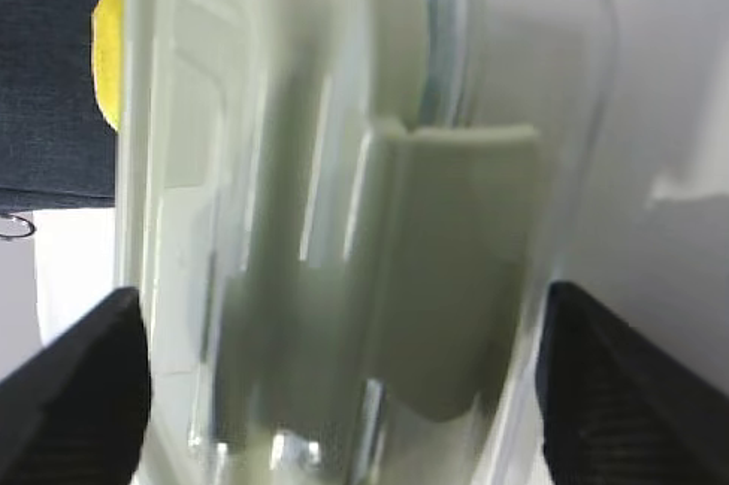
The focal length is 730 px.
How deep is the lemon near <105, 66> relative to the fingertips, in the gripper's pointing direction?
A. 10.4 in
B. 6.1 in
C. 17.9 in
B.
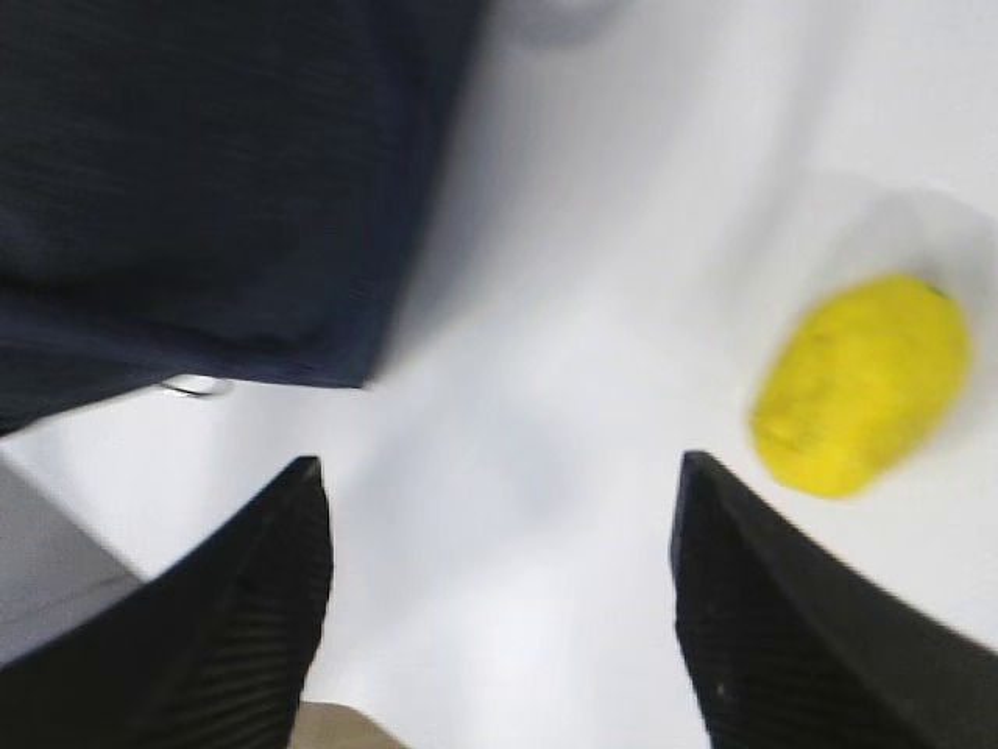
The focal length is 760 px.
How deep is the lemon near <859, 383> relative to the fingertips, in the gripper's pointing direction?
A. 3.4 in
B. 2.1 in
A.
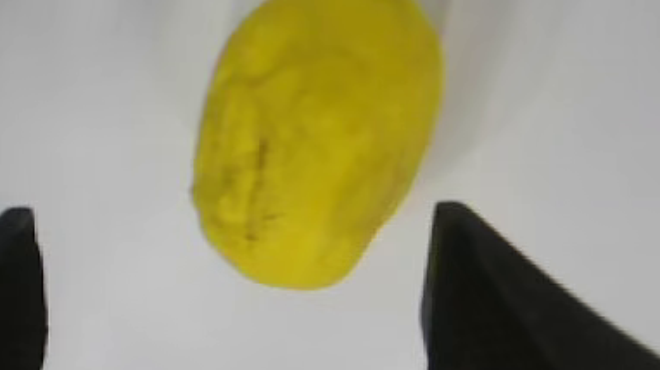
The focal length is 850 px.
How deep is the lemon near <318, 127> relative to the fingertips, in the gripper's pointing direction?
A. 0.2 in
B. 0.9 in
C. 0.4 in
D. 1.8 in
D.
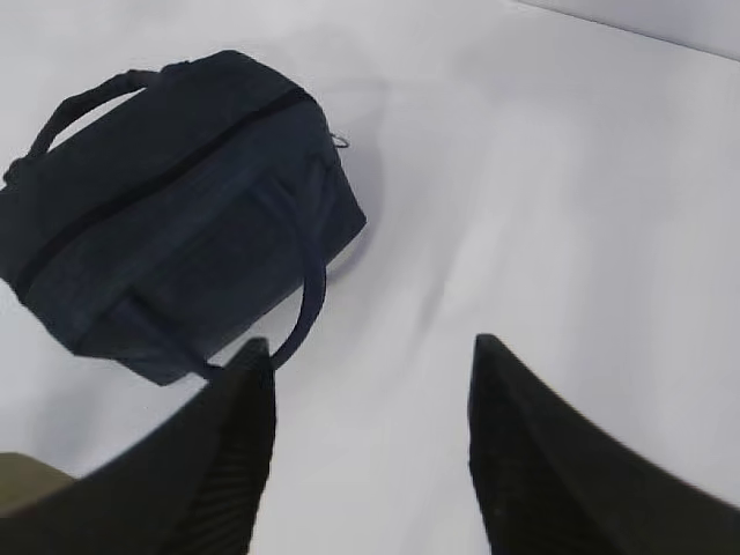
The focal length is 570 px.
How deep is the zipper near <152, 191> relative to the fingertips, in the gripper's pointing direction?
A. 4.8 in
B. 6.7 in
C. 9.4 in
C.
